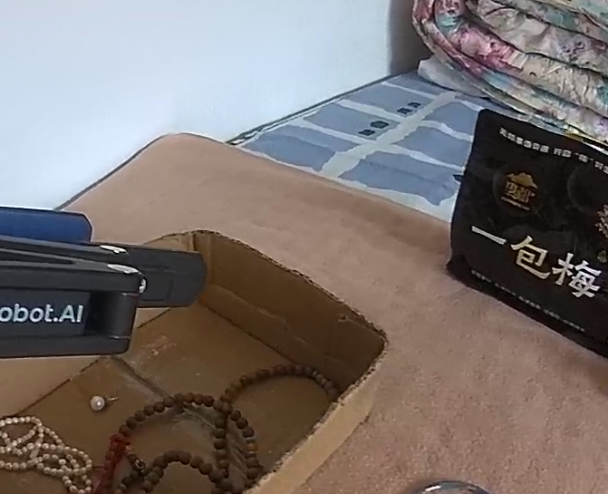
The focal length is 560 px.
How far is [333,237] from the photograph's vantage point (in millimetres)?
505

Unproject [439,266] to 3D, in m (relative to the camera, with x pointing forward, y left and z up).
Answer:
(0.487, -0.119, -0.014)

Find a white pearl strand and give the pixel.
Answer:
(31,446)

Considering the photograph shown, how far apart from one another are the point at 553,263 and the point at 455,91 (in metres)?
0.75

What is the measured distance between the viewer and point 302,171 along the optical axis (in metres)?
0.60

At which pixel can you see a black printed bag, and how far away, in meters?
(603, 266), 0.388 meters

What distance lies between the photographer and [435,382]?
363mm

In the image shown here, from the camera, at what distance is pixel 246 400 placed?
325mm

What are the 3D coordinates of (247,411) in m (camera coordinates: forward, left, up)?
(0.318, 0.033, -0.097)

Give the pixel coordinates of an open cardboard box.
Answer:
[299, 465]

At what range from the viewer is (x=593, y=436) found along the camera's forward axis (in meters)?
0.34

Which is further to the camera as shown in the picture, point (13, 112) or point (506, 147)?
point (13, 112)

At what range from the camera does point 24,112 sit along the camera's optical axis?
46.0 centimetres

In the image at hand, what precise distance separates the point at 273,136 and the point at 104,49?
281 millimetres

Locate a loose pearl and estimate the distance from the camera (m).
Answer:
[98,402], 0.312 m

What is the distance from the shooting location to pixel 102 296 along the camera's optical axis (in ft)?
0.37

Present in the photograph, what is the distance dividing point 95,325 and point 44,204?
0.45 m

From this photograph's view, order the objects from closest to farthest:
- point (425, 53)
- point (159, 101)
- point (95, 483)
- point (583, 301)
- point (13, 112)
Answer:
point (95, 483), point (583, 301), point (13, 112), point (159, 101), point (425, 53)

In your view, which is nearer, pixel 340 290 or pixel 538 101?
pixel 340 290

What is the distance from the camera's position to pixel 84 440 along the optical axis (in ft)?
0.95

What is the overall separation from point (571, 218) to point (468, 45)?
28.40 inches
